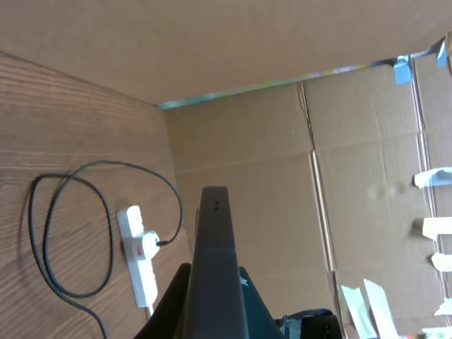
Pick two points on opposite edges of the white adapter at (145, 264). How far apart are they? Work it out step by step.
Physical span: about 20.8 cm
Edge pixels: (132, 205), (154, 300)
Apparent span = sqrt((154 - 132)^2 + (300 - 205)^2) = 98 px
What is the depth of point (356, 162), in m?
0.903
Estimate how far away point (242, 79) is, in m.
0.811
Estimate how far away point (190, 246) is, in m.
1.013
